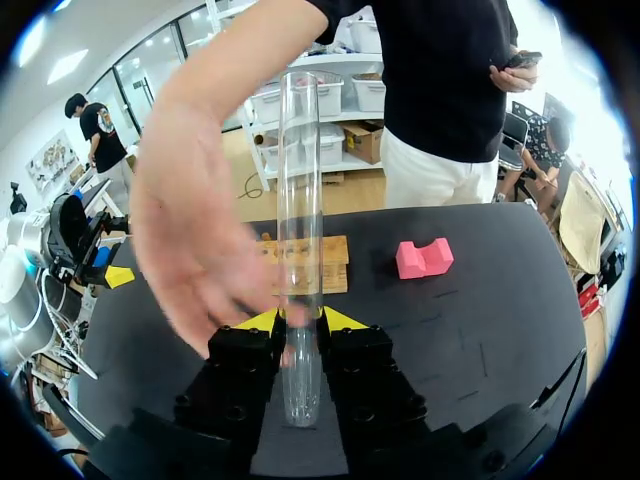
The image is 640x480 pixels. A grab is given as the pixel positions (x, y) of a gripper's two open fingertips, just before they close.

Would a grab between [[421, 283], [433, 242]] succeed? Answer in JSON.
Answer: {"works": true}

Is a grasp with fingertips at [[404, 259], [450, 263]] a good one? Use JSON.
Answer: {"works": false, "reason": "finger_hits_object"}

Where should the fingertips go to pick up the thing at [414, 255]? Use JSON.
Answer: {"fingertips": [[416, 246], [427, 280]]}

